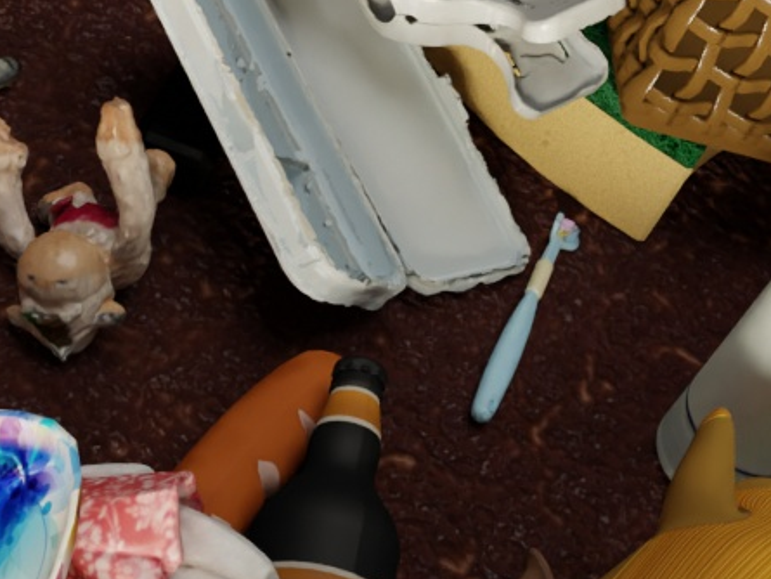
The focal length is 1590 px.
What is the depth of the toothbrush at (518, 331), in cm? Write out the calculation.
Opposite edges: (572, 220), (476, 422)
Actual span across the line of sight ≈ 11.2 cm
Apparent span = sqrt((572 - 476)^2 + (422 - 220)^2) = 224 px
Distance from the camera = focal length * actual span / apparent span = 1590 * 11.2 / 224 = 79.5 cm
